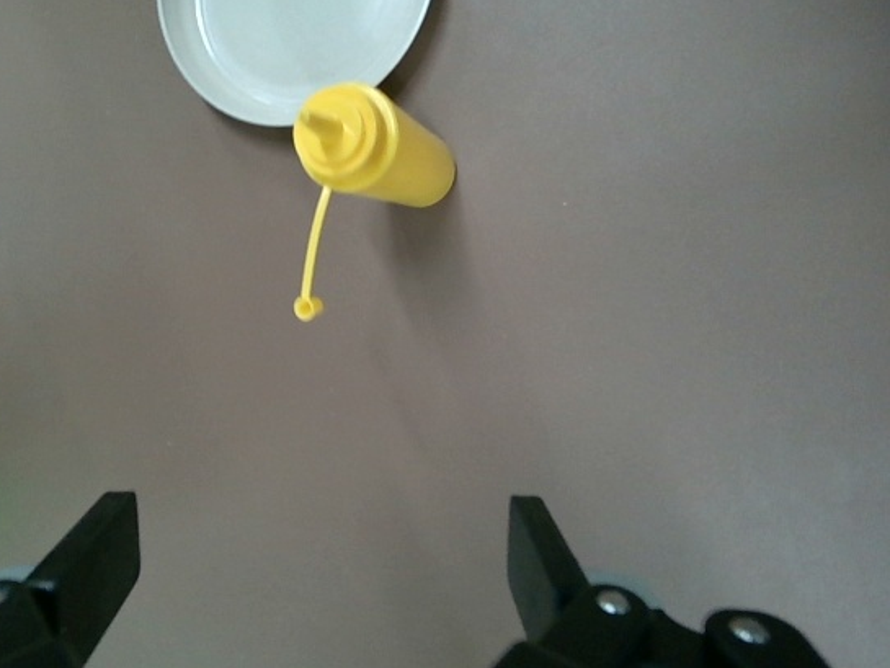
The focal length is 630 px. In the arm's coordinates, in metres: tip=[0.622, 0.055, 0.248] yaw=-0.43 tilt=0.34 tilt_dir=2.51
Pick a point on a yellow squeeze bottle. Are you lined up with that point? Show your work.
Yellow squeeze bottle: pixel (361, 146)
Spot straight below the gripper: (480, 354)
Offset right in the picture ≈ -0.025 m
Offset up in the picture ≈ 0.110 m
Picture right, in the arm's axes = (cos(yaw), sin(yaw)) = (cos(-0.43), sin(-0.43)) = (0.909, -0.417)
Picture up, in the arm's axes = (-sin(yaw), cos(yaw)) = (0.417, 0.909)
Move = offset right × picture right + offset up × picture up = -0.025 × (0.909, -0.417) + 0.110 × (0.417, 0.909) = (0.023, 0.110) m
Target = tip + move = (0.622, 0.055) + (0.023, 0.110) = (0.645, 0.165) m
Length of the move = √(0.023² + 0.110²) = 0.112 m
Lined up (within 0.02 m)? 0.112 ≥ 0.02, so no
